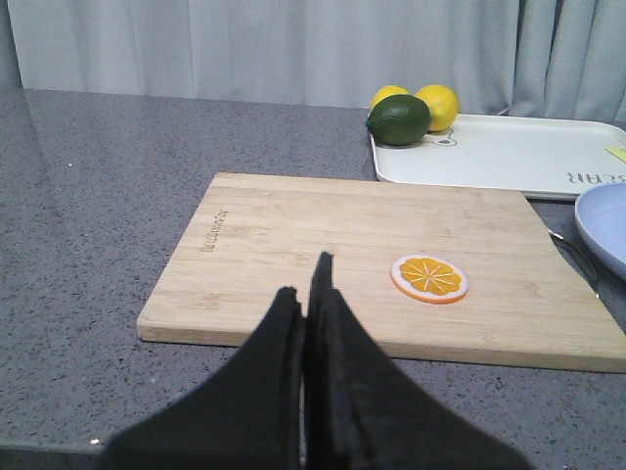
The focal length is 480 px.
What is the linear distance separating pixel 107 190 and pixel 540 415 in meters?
0.446

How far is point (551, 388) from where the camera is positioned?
306 mm

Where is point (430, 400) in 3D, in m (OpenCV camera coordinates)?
(0.018, 0.029, 0.073)

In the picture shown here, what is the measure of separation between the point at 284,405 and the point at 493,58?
0.808 metres

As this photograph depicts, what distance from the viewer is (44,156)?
0.585 m

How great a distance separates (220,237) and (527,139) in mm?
504

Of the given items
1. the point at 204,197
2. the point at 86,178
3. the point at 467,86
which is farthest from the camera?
the point at 467,86

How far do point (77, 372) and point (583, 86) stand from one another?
830 millimetres

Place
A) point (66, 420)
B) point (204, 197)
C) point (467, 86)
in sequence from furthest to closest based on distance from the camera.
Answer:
point (467, 86), point (204, 197), point (66, 420)

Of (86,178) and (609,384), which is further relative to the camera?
(86,178)

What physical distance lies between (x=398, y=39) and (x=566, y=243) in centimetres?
45.2

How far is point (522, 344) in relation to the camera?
0.318 m

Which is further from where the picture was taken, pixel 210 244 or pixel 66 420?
pixel 210 244

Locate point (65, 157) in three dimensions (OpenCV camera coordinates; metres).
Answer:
(-0.302, -0.068, 0.587)

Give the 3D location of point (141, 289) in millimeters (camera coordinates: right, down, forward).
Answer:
(-133, 59, 373)

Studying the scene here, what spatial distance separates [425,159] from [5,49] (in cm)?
69.9

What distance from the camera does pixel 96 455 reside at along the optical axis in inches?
10.14

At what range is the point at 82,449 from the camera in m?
0.257

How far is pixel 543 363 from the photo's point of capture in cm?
31.8

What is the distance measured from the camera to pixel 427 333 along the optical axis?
322 millimetres

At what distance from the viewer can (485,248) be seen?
415 mm

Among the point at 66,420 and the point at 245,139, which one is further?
the point at 245,139

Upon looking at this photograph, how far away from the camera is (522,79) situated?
78.5 centimetres
